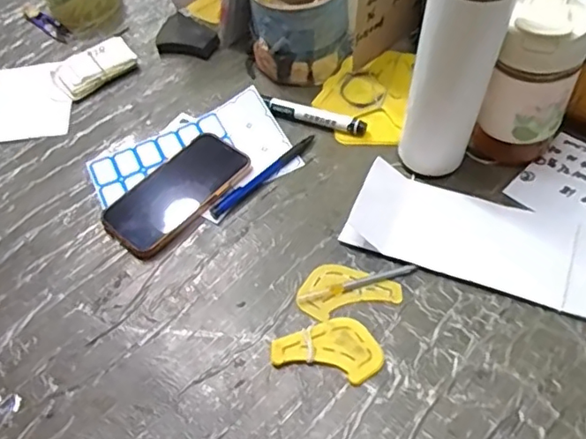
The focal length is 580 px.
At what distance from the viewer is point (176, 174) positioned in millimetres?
589

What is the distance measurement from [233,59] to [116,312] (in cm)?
35.0

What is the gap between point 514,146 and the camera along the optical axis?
574 millimetres

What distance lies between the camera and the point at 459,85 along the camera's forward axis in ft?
1.611

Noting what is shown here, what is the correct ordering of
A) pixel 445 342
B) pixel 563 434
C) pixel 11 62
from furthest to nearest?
pixel 11 62 → pixel 445 342 → pixel 563 434

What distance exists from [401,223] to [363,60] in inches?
8.87

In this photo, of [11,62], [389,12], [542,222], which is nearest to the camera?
[542,222]

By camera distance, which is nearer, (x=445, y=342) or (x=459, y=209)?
(x=445, y=342)

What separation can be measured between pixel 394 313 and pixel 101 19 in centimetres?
57.8

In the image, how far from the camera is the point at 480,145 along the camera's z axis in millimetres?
590

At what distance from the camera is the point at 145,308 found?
0.507 m

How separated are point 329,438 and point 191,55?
49.2 centimetres

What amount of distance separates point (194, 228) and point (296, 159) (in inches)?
5.07

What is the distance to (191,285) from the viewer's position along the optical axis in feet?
1.698

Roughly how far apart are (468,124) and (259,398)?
0.302 meters

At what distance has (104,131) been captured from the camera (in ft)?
2.129

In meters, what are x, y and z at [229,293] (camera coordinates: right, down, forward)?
(-0.056, 0.065, 0.510)

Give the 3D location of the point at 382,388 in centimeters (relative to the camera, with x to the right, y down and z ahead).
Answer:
(6.9, 13.0, 44.9)

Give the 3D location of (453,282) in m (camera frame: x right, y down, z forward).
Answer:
(0.138, 0.054, 0.504)

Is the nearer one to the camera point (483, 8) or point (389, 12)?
point (483, 8)

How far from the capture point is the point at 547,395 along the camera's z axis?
439mm

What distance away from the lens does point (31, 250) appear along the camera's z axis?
1.818 feet

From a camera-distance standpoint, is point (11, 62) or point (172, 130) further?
point (11, 62)
